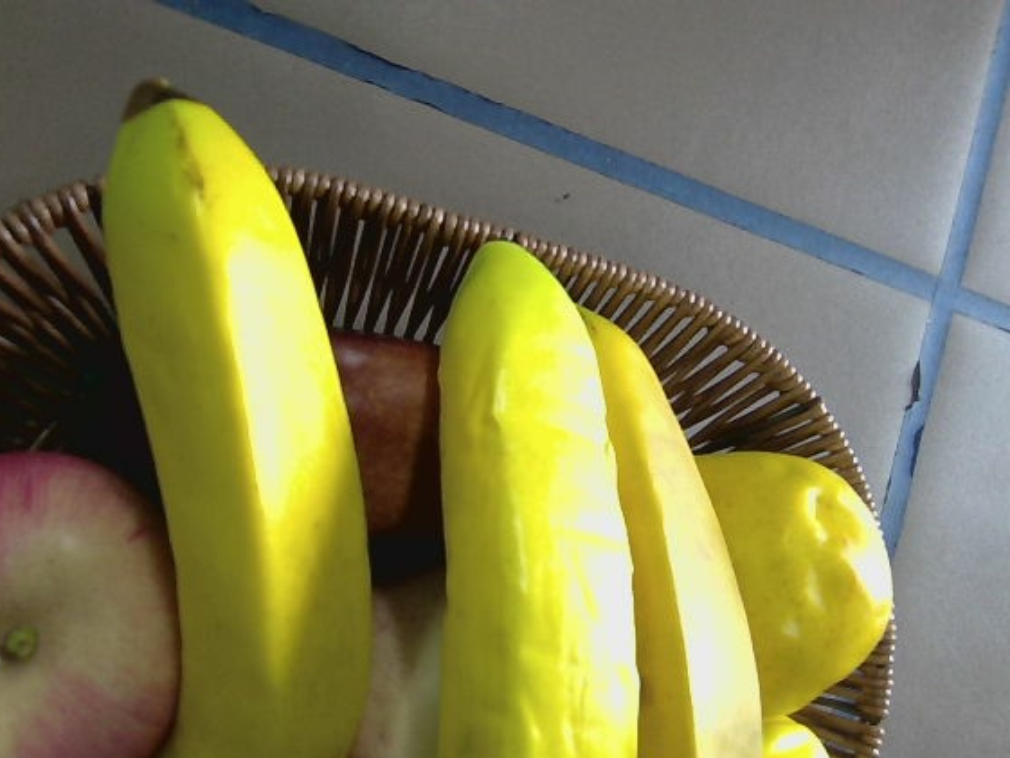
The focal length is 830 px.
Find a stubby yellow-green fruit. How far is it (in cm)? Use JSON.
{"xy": [807, 548], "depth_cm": 20.7}
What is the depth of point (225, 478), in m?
0.15
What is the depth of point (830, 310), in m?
0.30
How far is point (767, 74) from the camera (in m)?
0.29
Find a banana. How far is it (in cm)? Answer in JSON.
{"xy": [683, 748], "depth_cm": 17.2}
